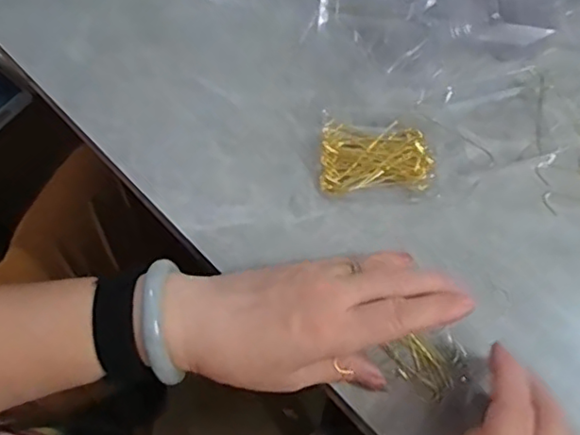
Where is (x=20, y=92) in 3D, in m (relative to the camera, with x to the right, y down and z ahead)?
(-0.342, -0.158, 0.747)

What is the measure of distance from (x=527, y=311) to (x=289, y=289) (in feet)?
0.50

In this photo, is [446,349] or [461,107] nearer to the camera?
[446,349]

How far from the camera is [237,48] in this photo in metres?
0.42

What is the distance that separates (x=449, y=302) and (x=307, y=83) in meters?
0.17

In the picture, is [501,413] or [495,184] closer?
[501,413]

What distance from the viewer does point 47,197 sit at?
60.5 centimetres

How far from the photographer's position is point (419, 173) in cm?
37.9

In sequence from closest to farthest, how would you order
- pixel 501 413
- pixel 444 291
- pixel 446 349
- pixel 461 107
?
pixel 501 413 → pixel 444 291 → pixel 446 349 → pixel 461 107

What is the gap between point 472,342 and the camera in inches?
14.51

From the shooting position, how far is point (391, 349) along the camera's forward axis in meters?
0.36

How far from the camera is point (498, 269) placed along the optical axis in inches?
15.06

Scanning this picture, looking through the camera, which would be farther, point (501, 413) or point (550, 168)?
point (550, 168)

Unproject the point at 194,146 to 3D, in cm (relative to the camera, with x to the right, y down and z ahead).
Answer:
(-6.3, -4.6, 39.0)

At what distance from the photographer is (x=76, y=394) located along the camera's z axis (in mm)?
536

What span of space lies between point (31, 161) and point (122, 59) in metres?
0.43

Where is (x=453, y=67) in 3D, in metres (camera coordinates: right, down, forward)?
(0.113, -0.104, 0.415)

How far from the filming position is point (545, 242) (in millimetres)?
389

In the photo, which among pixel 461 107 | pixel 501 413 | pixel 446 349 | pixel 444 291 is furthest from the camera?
pixel 461 107

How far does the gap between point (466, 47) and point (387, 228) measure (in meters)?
0.14

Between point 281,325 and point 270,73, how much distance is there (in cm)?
18.1

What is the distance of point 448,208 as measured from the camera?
0.39 m

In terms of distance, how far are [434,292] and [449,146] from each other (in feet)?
0.38
